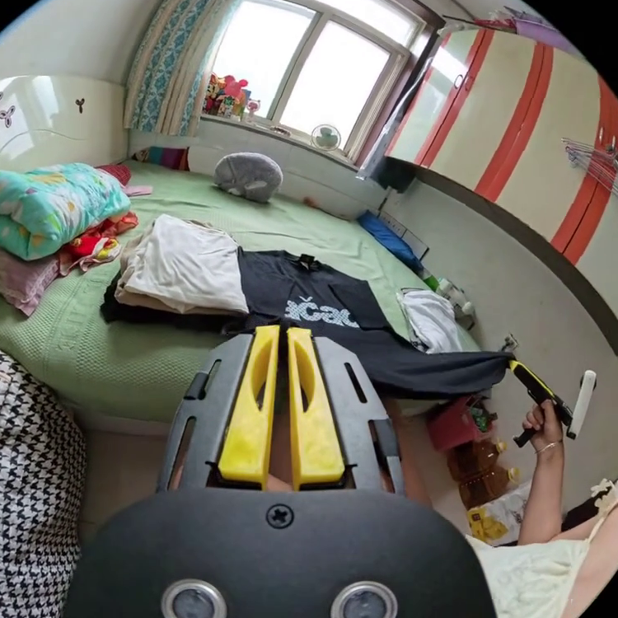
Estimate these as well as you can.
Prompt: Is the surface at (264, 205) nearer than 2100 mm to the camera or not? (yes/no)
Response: yes

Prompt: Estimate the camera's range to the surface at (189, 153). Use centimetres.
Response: 155.4 cm or so.

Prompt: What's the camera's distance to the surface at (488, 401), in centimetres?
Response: It's 121.8 cm away.

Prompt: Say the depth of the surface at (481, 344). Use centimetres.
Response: Its depth is about 138.4 cm.

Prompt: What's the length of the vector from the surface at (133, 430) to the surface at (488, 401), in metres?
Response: That's roughly 1.973 m.

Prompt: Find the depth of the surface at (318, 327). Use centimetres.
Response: It's about 72.8 cm away.

